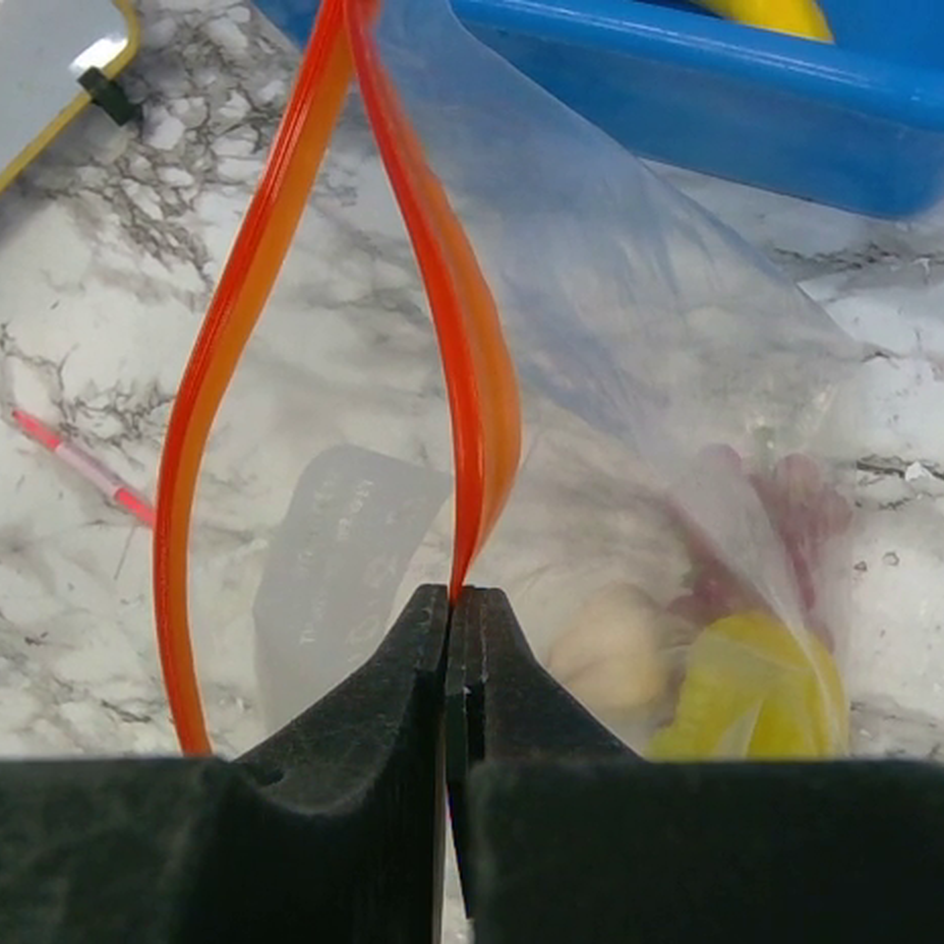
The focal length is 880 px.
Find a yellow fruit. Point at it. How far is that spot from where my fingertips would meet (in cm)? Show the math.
Where the fingertips would meet: pixel (460, 603), depth ≈ 14.9 cm
Yellow fruit: pixel (761, 711), depth ≈ 34.6 cm
Ahead = object depth − fingertip depth = 34.6 − 14.9 = 19.7 cm
Right of the fingertips ≈ 10.9 cm
Down from the fingertips ≈ 6.7 cm
Straight-line distance = √(ahead² + right² + down²) = √(19.7² + 10.9² + 6.7²) = 23.5 cm
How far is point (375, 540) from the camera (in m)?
0.416
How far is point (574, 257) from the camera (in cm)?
41.3
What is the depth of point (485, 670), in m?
0.104
